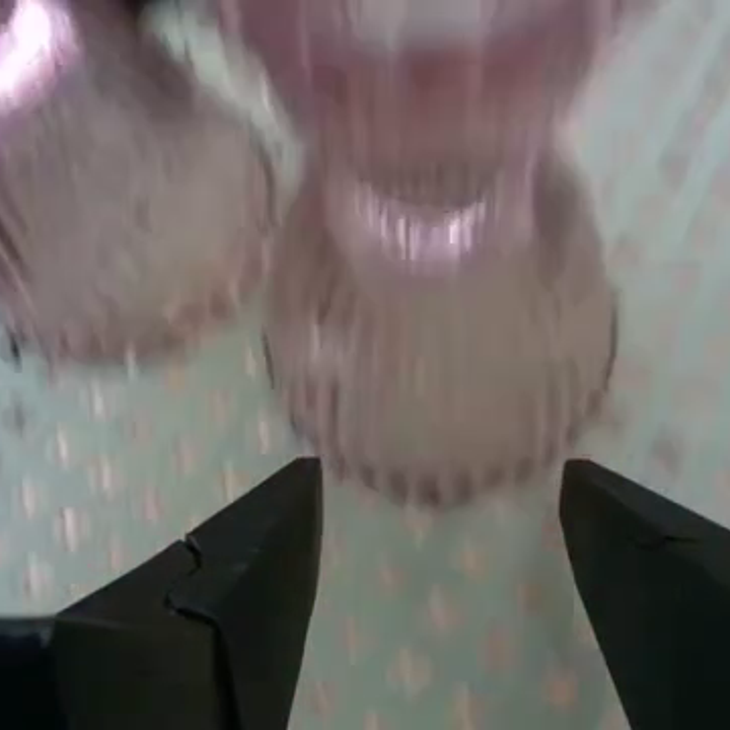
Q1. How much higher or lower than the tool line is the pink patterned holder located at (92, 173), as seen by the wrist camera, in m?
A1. up: 0.048

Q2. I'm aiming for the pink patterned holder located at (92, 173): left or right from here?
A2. left

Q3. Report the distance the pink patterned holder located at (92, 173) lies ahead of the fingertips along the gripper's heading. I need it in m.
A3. 0.028

